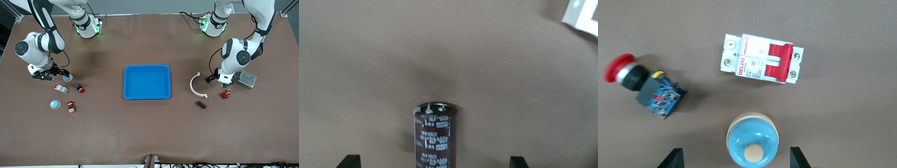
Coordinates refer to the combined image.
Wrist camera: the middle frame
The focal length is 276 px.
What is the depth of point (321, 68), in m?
0.199
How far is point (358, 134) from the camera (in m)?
0.213
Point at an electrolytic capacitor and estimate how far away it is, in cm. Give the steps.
Location: (436, 140)
Edge pixels: (414, 140), (456, 140)
Apparent size = 456 - 414 = 42 px
True size ≈ 2.9 cm
Depth = focal length · true size / apparent size = 276 · 2.9 / 42 = 19.1 cm
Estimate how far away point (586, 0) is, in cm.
16.0
